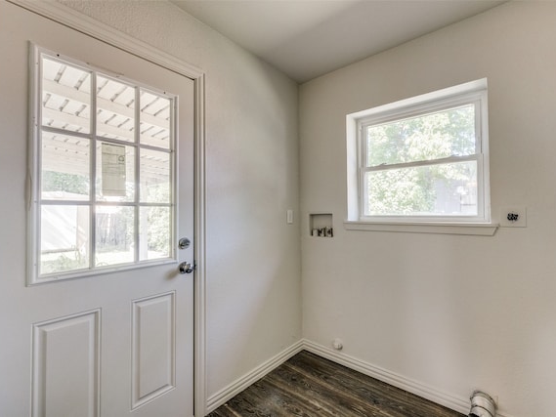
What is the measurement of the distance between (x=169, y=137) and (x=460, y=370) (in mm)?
2246

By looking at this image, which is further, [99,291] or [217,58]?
[217,58]

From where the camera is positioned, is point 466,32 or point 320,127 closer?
point 466,32

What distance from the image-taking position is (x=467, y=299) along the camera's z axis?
62.8 inches

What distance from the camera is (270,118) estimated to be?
2.15 meters

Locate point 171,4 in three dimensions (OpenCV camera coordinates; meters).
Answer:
(-0.60, -1.15, 1.53)

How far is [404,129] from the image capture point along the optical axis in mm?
1981

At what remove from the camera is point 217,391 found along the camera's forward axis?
1711mm

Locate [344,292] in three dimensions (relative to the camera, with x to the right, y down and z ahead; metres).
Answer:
(0.54, 0.68, 2.14)

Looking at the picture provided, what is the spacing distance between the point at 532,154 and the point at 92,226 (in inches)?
88.6

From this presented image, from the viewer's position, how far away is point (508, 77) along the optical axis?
1460 mm

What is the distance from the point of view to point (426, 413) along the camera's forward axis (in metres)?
1.59

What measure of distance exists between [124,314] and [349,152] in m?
1.83

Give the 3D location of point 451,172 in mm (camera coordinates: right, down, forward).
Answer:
(1171, -243, 1748)

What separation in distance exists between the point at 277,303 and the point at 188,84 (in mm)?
1696

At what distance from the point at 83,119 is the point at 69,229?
491 millimetres

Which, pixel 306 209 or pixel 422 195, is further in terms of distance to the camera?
pixel 306 209

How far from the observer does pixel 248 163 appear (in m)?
1.96

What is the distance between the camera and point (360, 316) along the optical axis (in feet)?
6.73

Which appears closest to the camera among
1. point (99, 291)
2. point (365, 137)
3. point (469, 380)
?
point (99, 291)

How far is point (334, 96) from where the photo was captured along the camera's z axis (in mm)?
2192

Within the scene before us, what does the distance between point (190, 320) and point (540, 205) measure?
80.6 inches

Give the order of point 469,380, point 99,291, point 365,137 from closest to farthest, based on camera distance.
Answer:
1. point 99,291
2. point 469,380
3. point 365,137
